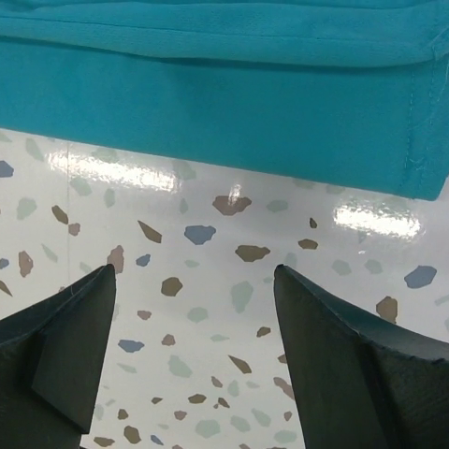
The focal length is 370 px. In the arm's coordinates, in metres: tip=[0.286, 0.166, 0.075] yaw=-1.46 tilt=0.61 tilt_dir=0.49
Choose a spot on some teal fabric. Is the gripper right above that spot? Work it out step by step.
Teal fabric: at (344, 93)
Going straight down, the gripper lands at: (224, 227)
Offset right in the picture ≈ 0.056 m
Offset up in the picture ≈ 0.072 m
Picture right, in the arm's axes = (cos(yaw), sin(yaw)) = (cos(-1.46), sin(-1.46)) = (0.111, -0.994)
Picture up, in the arm's axes = (-sin(yaw), cos(yaw)) = (0.994, 0.111)
Move = offset right · picture right + offset up · picture up = 0.056 · (0.111, -0.994) + 0.072 · (0.994, 0.111) = (0.078, -0.048) m
Goal = tip + move = (0.286, 0.166) + (0.078, -0.048) = (0.364, 0.118) m
Length of the move = √(0.078² + (-0.048)²) = 0.092 m
Lined up (within 0.02 m)? 0.092 ≥ 0.02, so no
